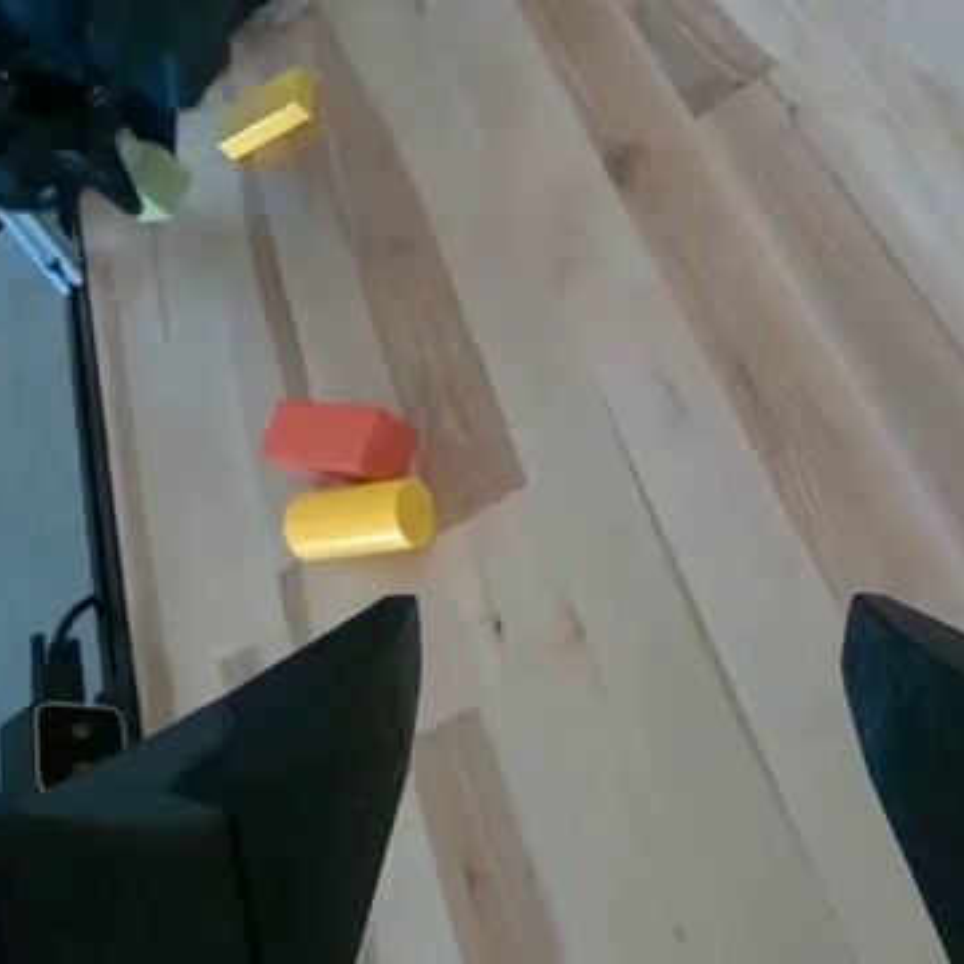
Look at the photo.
1. how far to the red block seen at x=344, y=443 from the fingertips
Reply in plain English.
approx 287 mm
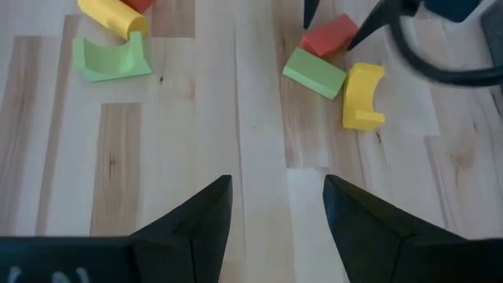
2. how far to the light green oblong block seen at x=105, y=63 from the fingertips
Reply in plain English.
approx 229 mm
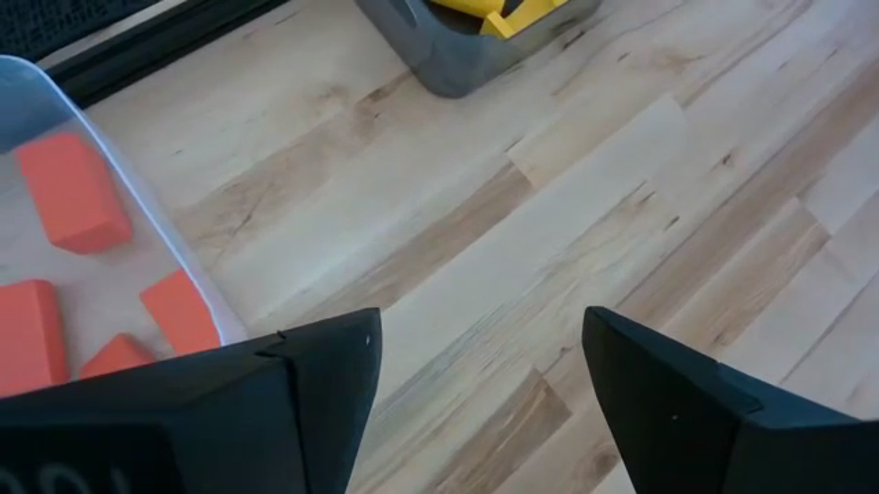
3. how far to the red block seen at x=87, y=225 from the fingertips
Reply in plain English.
approx 248 mm
